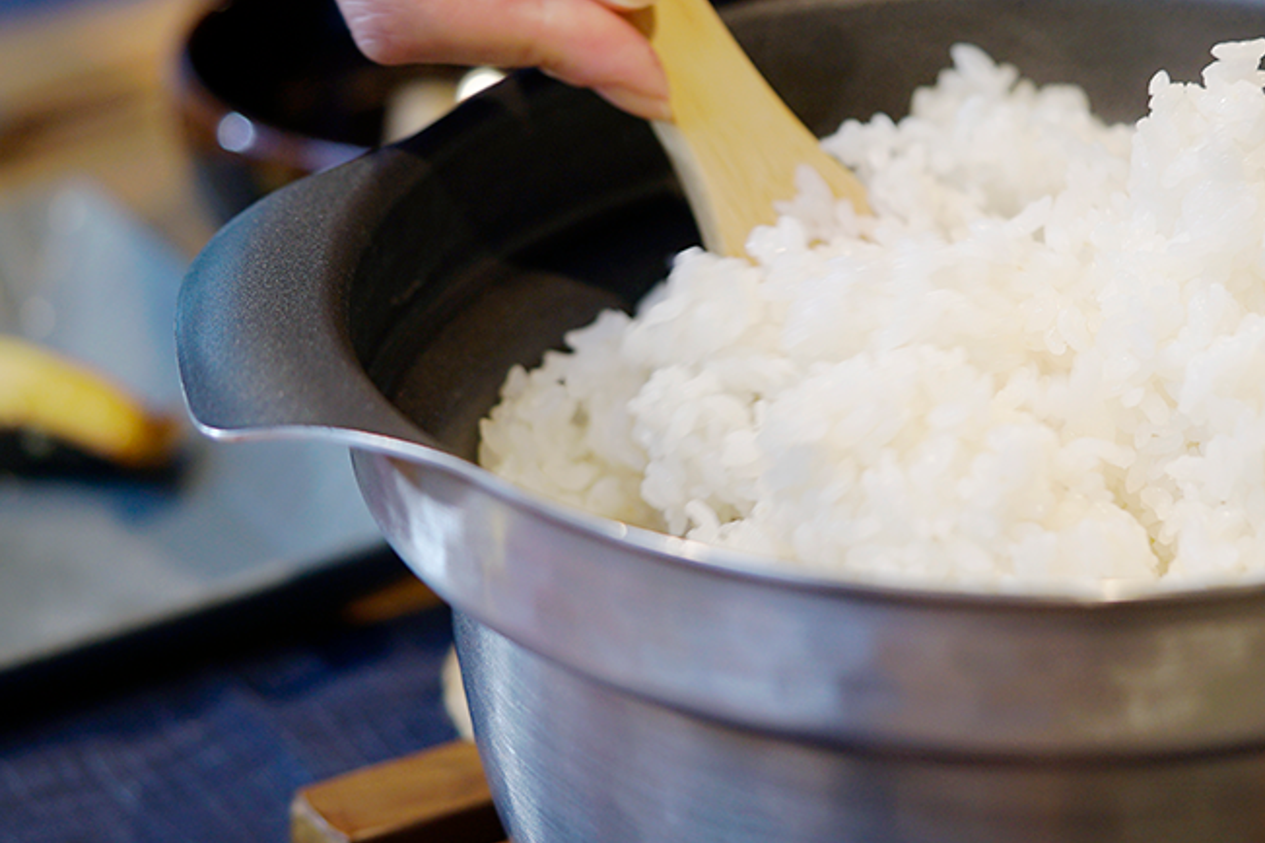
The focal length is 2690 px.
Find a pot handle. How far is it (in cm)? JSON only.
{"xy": [284, 331], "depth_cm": 43.6}
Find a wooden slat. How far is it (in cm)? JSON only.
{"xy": [385, 828], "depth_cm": 53.3}
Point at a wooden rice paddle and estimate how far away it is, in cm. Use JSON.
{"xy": [690, 47], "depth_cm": 54.1}
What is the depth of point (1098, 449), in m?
0.45
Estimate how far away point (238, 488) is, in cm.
68.3
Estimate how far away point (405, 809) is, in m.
0.54
